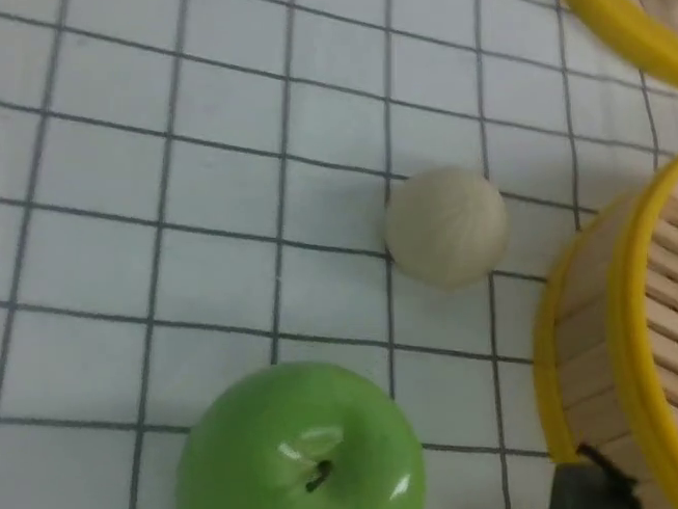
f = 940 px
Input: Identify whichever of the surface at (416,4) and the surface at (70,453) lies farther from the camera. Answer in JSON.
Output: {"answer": "surface at (416,4)"}
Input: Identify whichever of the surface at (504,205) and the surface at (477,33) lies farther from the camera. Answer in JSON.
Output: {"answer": "surface at (477,33)"}
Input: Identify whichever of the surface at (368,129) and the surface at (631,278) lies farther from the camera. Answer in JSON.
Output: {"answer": "surface at (368,129)"}
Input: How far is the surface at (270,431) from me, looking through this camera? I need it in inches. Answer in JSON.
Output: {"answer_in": 10.7}
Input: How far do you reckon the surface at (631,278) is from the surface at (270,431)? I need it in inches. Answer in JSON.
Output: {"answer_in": 6.2}
